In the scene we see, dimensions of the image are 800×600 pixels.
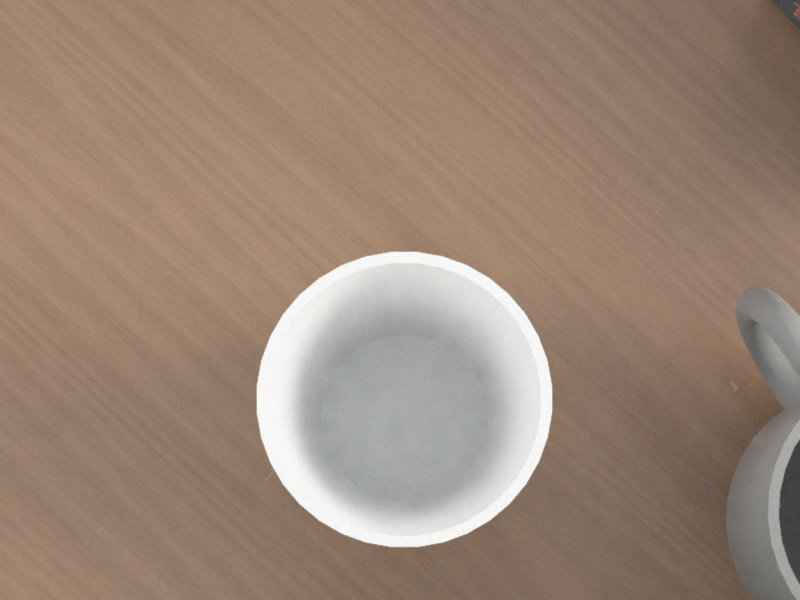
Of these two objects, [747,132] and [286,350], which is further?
[747,132]

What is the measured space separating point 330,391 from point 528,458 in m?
0.12

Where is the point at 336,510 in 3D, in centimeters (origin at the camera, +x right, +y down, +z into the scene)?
(-1.8, 5.9, 87.8)

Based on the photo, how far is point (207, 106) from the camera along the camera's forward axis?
981mm

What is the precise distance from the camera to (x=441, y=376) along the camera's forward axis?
97.0 centimetres

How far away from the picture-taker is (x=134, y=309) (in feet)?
3.20

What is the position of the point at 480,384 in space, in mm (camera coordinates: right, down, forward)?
(25, 26, 967)

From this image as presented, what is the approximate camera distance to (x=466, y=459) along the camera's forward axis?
967mm

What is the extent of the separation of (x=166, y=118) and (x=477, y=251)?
0.11 m

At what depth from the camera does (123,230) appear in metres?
0.98

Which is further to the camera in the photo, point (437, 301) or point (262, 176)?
point (262, 176)

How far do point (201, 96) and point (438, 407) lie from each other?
12.3 centimetres

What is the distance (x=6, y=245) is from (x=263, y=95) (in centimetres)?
9.3

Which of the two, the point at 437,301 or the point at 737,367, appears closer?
the point at 437,301

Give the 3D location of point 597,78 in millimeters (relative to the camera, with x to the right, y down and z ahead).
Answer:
(62, -70, 982)

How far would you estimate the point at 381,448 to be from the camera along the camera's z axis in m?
0.97

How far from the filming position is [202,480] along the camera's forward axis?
971mm

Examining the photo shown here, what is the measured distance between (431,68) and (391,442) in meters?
0.12

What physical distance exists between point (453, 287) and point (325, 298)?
0.04 m

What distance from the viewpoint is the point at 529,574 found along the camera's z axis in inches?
38.12

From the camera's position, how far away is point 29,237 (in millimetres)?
977
